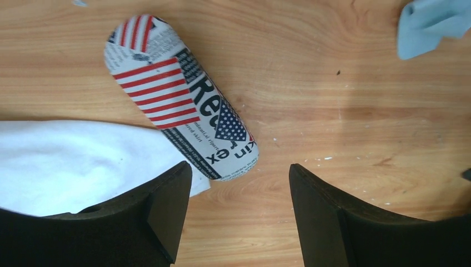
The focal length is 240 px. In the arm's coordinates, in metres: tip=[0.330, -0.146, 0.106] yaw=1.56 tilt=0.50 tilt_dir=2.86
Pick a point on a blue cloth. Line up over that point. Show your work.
Blue cloth: at (430, 25)
Where the gripper would land: (229, 131)
Gap right in the image ≈ 0.186 m
Gap up in the image ≈ 0.087 m
Image right, in the arm's axes = (cos(yaw), sin(yaw)) = (cos(1.56), sin(1.56)) = (0.011, 1.000)
Image up, in the arm's axes = (-sin(yaw), cos(yaw)) = (-1.000, 0.011)
Move = gap right × image right + gap up × image up = 0.186 × (0.011, 1.000) + 0.087 × (-1.000, 0.011) = (-0.085, 0.187) m
New position = tip + move = (0.330, -0.146) + (-0.085, 0.187) = (0.245, 0.041) m
Length of the move = √((-0.085)² + 0.187²) = 0.205 m
Lined up already (within 0.02 m)? 0.205 ≥ 0.02, so no
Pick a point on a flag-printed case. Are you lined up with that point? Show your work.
Flag-printed case: at (180, 97)
Where the gripper would land: (229, 131)
Gap right in the image ≈ -0.038 m
Gap up in the image ≈ 0.030 m
Image right, in the arm's axes = (cos(yaw), sin(yaw)) = (cos(1.56), sin(1.56)) = (0.011, 1.000)
Image up, in the arm's axes = (-sin(yaw), cos(yaw)) = (-1.000, 0.011)
Move = gap right × image right + gap up × image up = -0.038 × (0.011, 1.000) + 0.030 × (-1.000, 0.011) = (-0.030, -0.038) m
New position = tip + move = (0.330, -0.146) + (-0.030, -0.038) = (0.300, -0.184) m
Length of the move = √((-0.030)² + (-0.038)²) = 0.048 m
Lined up (within 0.02 m)? 0.048 ≥ 0.02, so no
